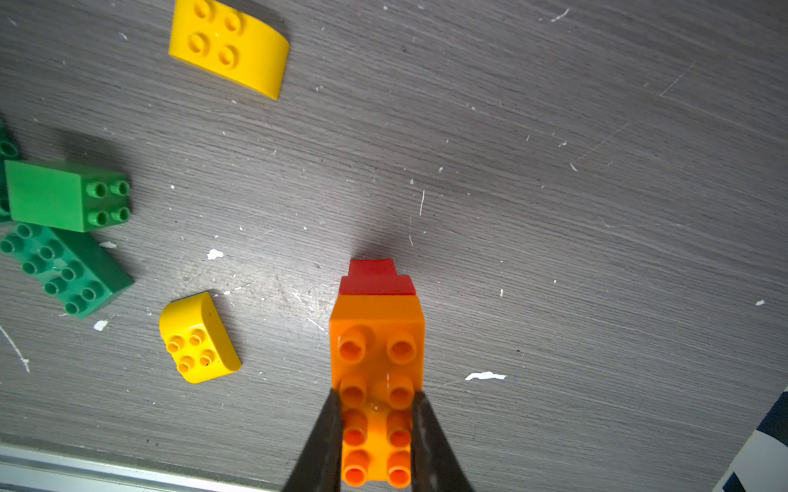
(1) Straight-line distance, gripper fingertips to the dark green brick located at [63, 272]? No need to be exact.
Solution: 0.21m.
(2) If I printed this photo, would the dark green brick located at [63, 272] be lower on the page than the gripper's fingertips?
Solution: No.
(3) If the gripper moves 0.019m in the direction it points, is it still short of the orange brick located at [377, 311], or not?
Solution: No.
